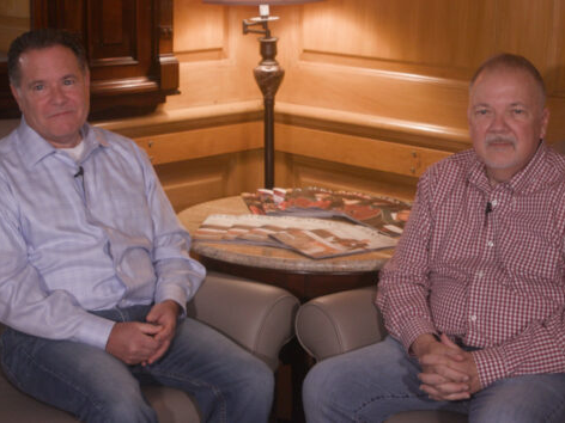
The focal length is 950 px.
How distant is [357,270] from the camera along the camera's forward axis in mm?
2421

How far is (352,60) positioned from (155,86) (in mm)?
742

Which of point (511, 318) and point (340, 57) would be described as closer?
point (511, 318)

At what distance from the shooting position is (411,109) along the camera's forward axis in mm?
3269

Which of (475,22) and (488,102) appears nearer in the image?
(488,102)

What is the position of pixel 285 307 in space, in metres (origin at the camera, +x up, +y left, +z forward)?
(-0.23, -0.01, 2.28)

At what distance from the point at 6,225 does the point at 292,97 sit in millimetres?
1763

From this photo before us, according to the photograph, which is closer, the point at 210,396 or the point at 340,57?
the point at 210,396

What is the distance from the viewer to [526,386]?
1930 millimetres

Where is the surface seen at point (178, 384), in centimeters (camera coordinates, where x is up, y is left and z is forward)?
(-39, 23, 215)

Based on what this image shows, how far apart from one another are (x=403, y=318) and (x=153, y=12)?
1.47 m

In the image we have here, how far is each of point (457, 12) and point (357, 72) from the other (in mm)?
474

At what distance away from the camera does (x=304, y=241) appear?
2533mm

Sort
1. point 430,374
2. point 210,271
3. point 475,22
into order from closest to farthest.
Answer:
point 430,374
point 210,271
point 475,22

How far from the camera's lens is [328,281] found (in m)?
2.48

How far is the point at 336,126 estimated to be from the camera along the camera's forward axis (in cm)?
348

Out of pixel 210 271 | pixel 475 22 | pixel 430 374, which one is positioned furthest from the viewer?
pixel 475 22

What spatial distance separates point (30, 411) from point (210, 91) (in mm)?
1804

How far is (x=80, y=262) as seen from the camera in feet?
7.11

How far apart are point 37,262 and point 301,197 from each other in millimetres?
1026

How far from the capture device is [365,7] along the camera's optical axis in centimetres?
334

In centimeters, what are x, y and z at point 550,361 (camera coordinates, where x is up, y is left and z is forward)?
(-31, -56, 197)

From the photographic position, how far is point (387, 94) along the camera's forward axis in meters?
3.33
